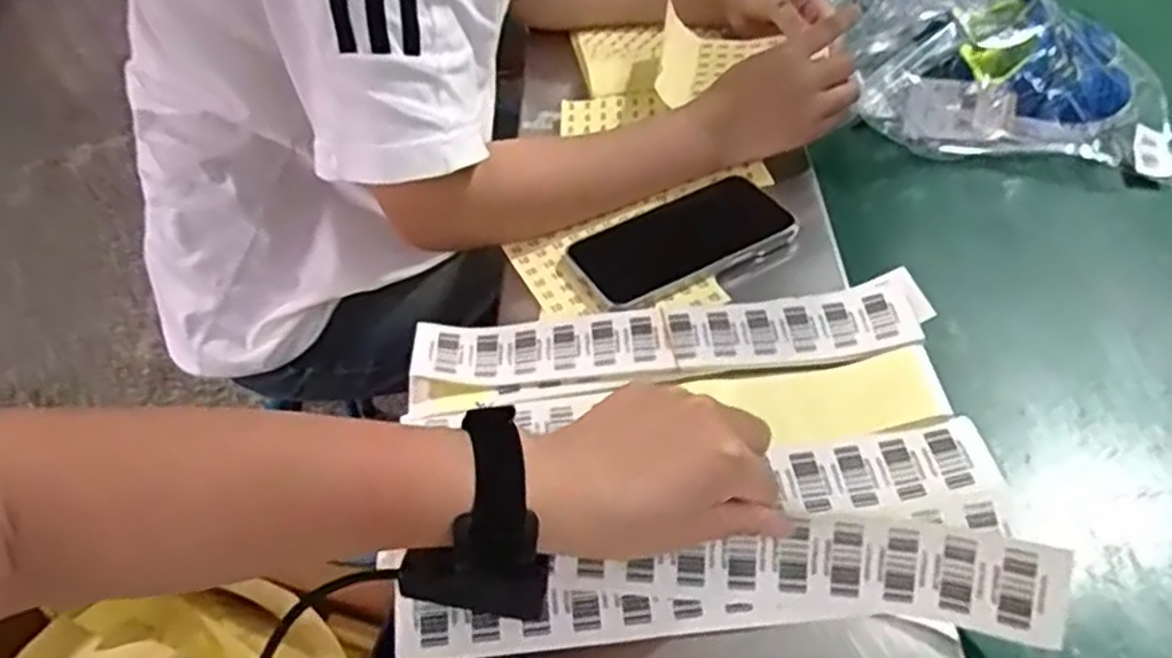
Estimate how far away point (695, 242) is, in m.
0.588
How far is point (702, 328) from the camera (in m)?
0.525
